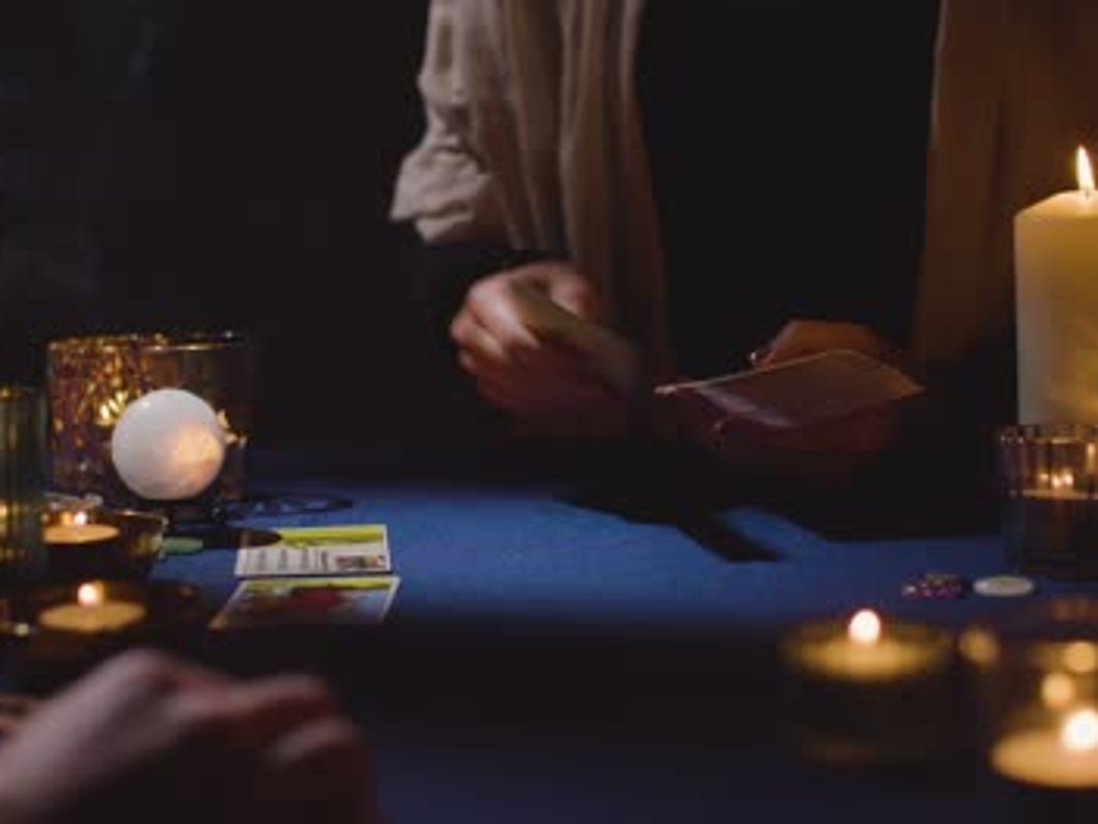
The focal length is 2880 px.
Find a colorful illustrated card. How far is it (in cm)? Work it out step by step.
Pixel: (307, 600)
Opposite edges: (219, 610), (394, 594)
Size in pixels = √((394 − 219)² + (610 − 594)²) = 176 px
Actual size ≈ 7.5 cm
Distance from the camera = focal length × actual size ÷ size in pixels = 2880 × 7.5 ÷ 176 = 122.7 cm
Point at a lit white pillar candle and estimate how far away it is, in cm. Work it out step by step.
Pixel: (1077, 291)
Opposite edges: (1046, 422), (1083, 151)
Size in pixels = √((1083 − 1046)² + (422 − 151)²) = 274 px
Actual size ≈ 12.8 cm
Distance from the camera = focal length × actual size ÷ size in pixels = 2880 × 12.8 ÷ 274 = 134.5 cm
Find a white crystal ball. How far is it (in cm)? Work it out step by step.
Pixel: (170, 444)
Opposite edges: (116, 469), (219, 422)
Size in pixels = √((219 − 116)² + (469 − 422)²) = 113 px
Actual size ≈ 5.4 cm
Distance from the camera = focal length × actual size ÷ size in pixels = 2880 × 5.4 ÷ 113 = 137.6 cm
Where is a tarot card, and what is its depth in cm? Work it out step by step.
Pixel: (803, 388)
Opposite edges: (656, 391), (915, 382)
Size in pixels = √((915 − 656)² + (391 − 382)²) = 259 px
Actual size ≈ 12.5 cm
Distance from the camera = focal length × actual size ÷ size in pixels = 2880 × 12.5 ÷ 259 = 139.0 cm
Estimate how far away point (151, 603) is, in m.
1.15
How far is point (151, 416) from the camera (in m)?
1.39
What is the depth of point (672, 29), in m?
1.83
